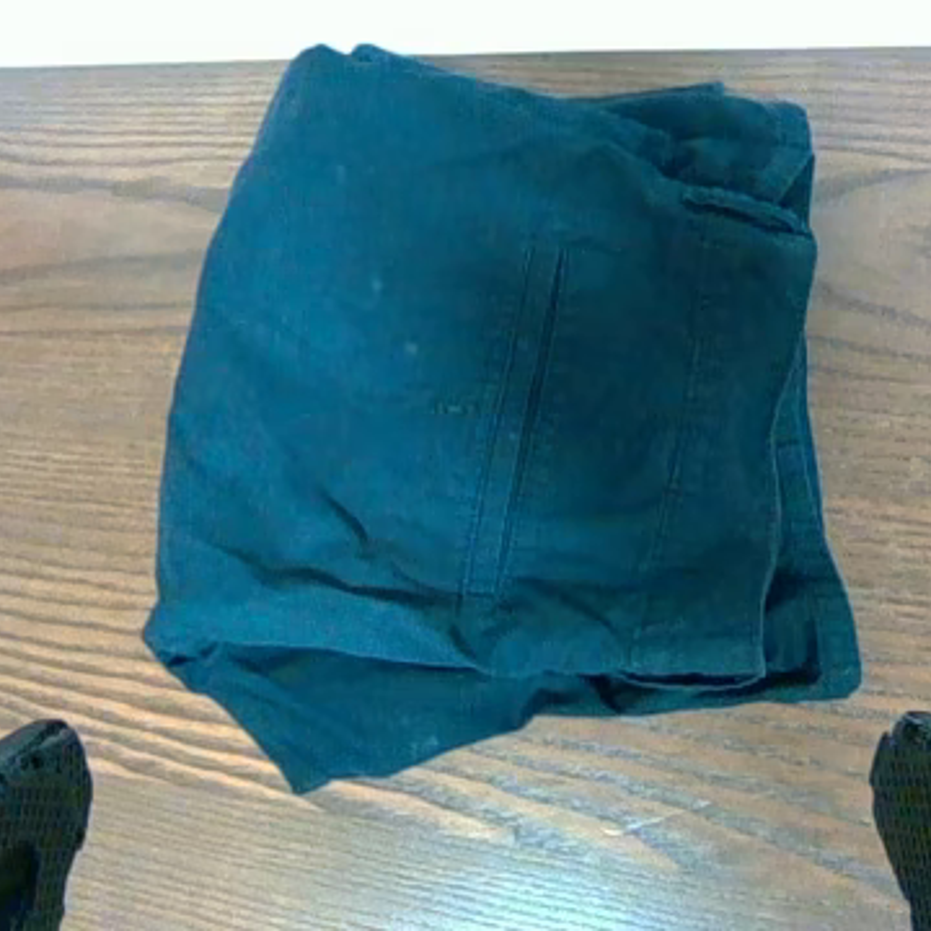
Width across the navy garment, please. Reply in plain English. That'd be about 24.6 cm.
